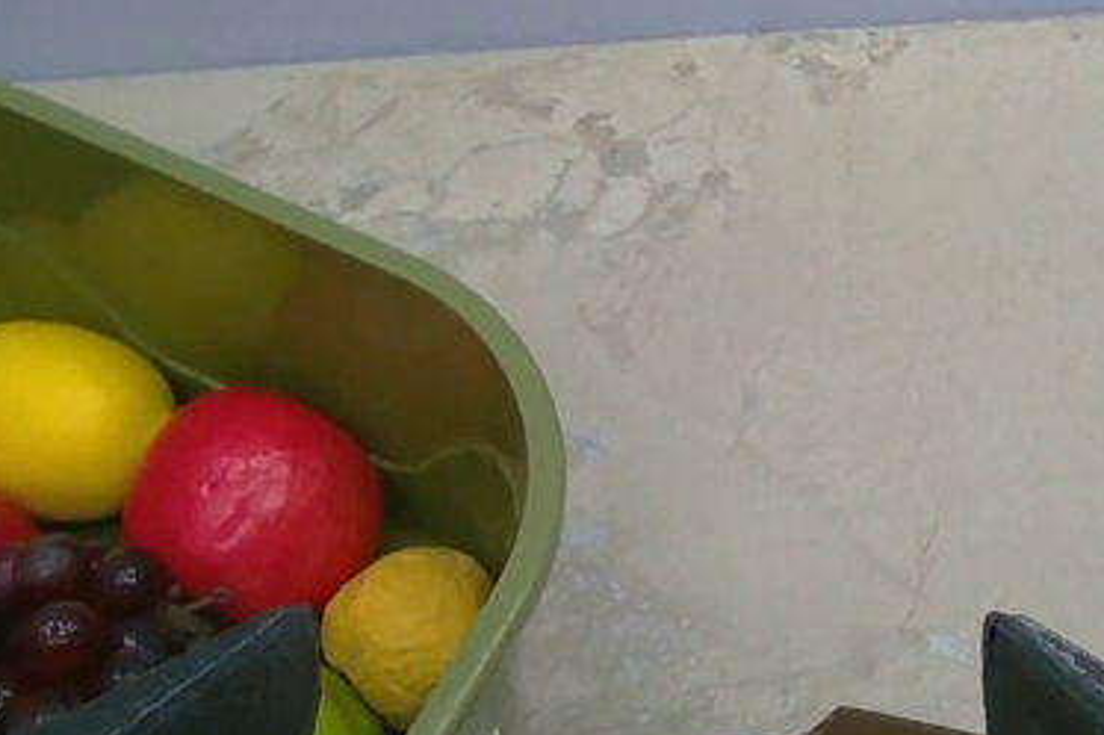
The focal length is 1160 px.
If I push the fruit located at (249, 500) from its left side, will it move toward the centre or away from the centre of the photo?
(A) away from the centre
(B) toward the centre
B
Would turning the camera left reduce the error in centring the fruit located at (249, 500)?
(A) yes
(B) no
A
